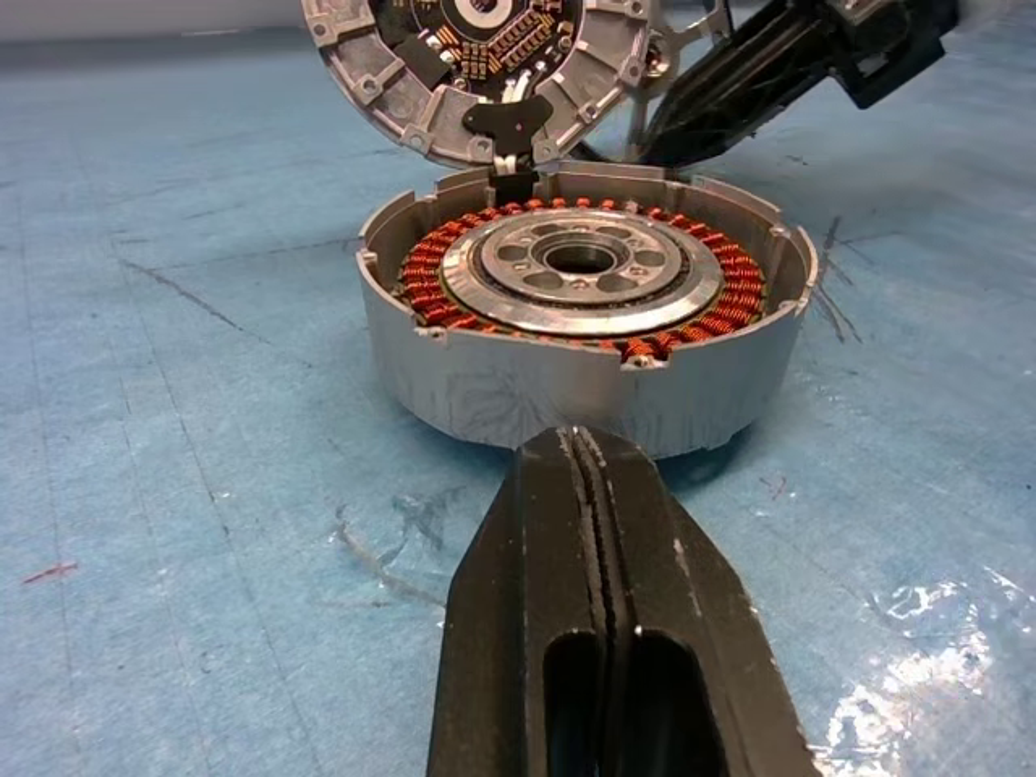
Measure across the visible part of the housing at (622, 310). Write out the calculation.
Physical size ~ 8.5 cm
Edges: (365, 293), (800, 322)
Size in pixels = sqrt((800 - 365)**2 + (322 - 293)**2) = 436 px
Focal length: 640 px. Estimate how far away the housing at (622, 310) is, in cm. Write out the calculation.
Depth = focal length * physical size / size in pixels = 640 * 8.5 / 436 = 12.5 cm
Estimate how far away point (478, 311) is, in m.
0.129
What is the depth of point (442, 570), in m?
0.111
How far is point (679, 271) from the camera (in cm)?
13.9
